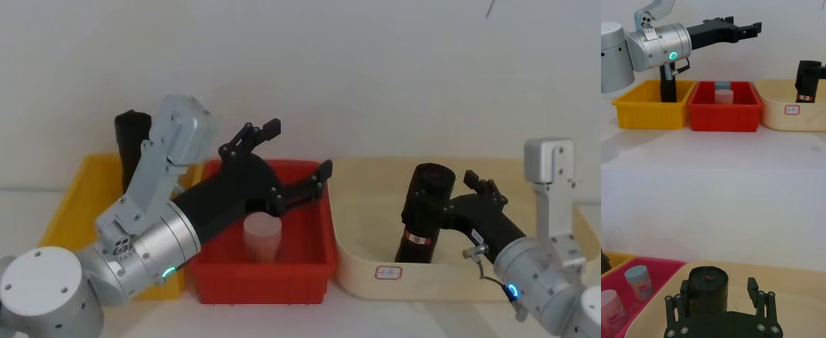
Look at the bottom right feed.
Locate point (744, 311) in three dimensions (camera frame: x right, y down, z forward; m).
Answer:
(0.068, 0.129, 0.308)

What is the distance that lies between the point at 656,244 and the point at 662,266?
0.067 m

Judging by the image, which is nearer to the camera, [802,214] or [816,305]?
[802,214]

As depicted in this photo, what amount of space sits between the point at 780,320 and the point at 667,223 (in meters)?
0.345

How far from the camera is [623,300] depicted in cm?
35.2

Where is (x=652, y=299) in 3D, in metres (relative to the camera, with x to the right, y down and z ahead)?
(-0.112, 0.085, 0.252)

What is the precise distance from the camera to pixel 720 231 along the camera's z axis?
0.326 meters

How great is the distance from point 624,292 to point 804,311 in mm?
450

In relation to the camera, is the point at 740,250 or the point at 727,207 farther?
the point at 740,250

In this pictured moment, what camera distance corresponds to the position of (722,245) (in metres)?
0.342

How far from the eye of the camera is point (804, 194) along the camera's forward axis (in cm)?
25.0

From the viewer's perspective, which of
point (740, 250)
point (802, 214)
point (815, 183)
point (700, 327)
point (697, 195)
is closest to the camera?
point (700, 327)

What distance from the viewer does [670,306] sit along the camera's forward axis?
14.0cm

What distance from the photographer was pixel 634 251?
44.0cm

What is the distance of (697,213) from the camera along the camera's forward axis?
32.1 cm

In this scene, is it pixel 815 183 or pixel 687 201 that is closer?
pixel 815 183

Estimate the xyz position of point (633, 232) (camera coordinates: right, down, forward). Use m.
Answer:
(-0.238, -0.063, 0.405)

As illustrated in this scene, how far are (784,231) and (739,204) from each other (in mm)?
111

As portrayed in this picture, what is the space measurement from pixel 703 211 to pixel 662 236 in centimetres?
14.4

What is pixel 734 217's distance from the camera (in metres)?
0.302

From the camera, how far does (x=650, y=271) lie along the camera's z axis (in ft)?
1.355

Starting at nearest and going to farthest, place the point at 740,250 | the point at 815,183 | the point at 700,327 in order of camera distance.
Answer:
the point at 700,327, the point at 815,183, the point at 740,250

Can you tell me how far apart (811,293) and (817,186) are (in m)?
0.225
